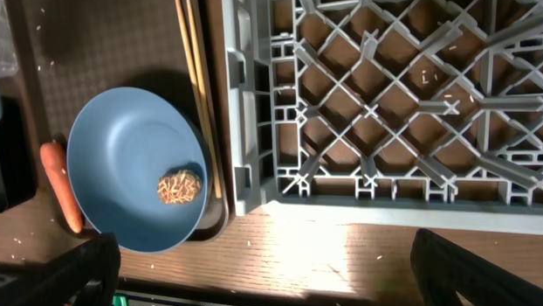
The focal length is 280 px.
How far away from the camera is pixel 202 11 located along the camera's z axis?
0.328m

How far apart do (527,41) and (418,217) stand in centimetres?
17.7

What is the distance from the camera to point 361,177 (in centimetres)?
29.5

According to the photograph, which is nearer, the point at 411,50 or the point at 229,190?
the point at 411,50

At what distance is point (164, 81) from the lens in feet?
1.160

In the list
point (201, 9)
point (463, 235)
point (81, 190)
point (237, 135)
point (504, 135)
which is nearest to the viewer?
point (237, 135)

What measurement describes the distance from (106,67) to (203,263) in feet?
0.972

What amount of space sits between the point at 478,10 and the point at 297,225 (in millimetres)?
278

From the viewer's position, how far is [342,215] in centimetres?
29.6

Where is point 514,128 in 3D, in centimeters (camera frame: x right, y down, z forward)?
(21.8, -2.2, 25.5)

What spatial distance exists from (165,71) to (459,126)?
33.1 cm

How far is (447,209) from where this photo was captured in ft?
0.884

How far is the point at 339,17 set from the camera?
285 mm

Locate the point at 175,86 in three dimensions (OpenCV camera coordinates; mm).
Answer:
(-119, -82, 350)

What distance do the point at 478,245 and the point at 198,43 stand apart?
0.374 m

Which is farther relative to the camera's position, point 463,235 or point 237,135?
point 463,235

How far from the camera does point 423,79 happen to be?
0.916 feet

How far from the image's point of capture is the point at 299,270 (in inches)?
13.86

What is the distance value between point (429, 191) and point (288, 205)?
0.141m

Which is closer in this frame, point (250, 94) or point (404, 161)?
point (250, 94)

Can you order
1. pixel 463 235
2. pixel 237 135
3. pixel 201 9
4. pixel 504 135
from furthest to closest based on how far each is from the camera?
pixel 201 9
pixel 463 235
pixel 504 135
pixel 237 135

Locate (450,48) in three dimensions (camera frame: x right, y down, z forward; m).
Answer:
(0.169, -0.098, 0.266)

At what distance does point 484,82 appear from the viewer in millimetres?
253
